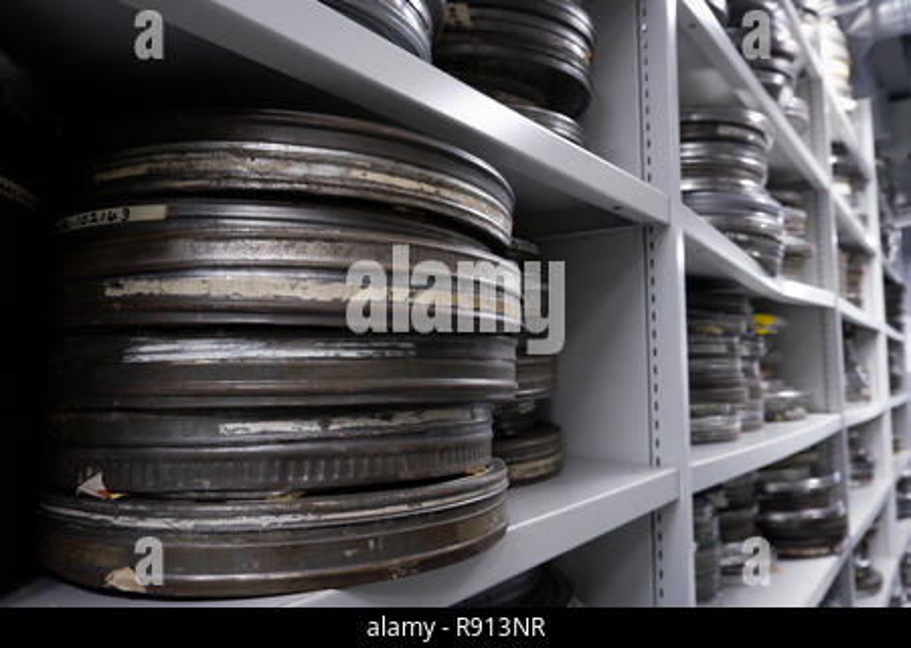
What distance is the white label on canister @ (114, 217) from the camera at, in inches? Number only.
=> 20.8
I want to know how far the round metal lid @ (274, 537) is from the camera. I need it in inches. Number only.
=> 19.9
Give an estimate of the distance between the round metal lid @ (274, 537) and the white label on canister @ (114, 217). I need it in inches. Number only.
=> 8.2
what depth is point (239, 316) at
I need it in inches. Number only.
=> 20.0
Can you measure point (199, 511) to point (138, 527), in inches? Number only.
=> 1.4
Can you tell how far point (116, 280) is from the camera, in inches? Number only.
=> 20.5
